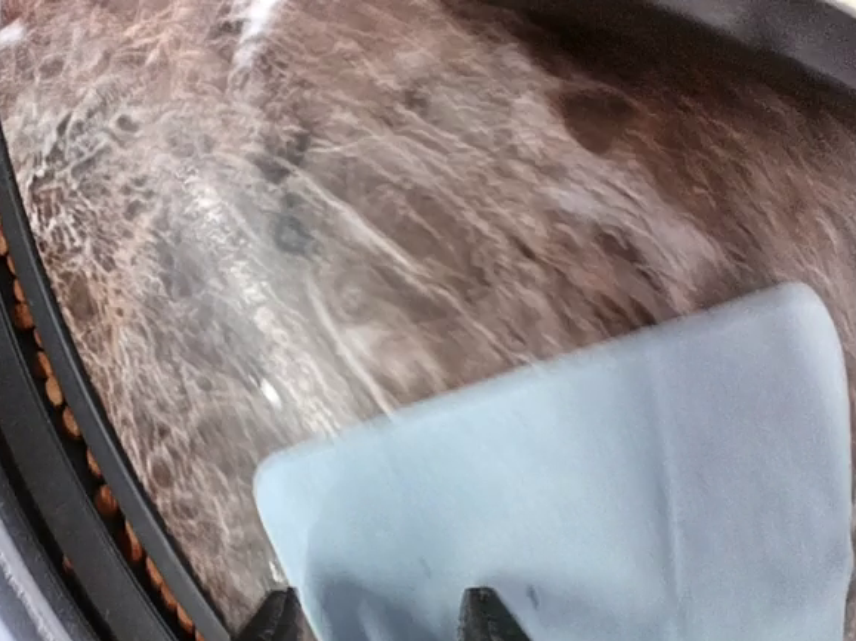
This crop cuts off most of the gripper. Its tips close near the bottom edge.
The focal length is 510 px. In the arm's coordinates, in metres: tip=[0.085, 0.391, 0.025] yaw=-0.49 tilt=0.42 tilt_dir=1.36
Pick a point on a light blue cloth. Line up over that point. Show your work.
Light blue cloth: pixel (645, 488)
Where the gripper would land: (387, 590)
Error right in the picture ≈ 0.054 m
Error up in the picture ≈ 0.023 m
Picture right, in the arm's axes = (cos(yaw), sin(yaw)) = (cos(-0.49), sin(-0.49)) = (0.882, -0.471)
Picture up, in the arm's axes = (-sin(yaw), cos(yaw)) = (0.471, 0.882)
Move = error right * picture right + error up * picture up = 0.054 * (0.882, -0.471) + 0.023 * (0.471, 0.882) = (0.058, -0.005) m
Goal = tip + move = (0.085, 0.391) + (0.058, -0.005) = (0.143, 0.386) m
Length of the move = sqrt(0.058^2 + (-0.005)^2) = 0.058 m
Lined up to begin with (within 0.02 m)? 0.058 >= 0.02, so no
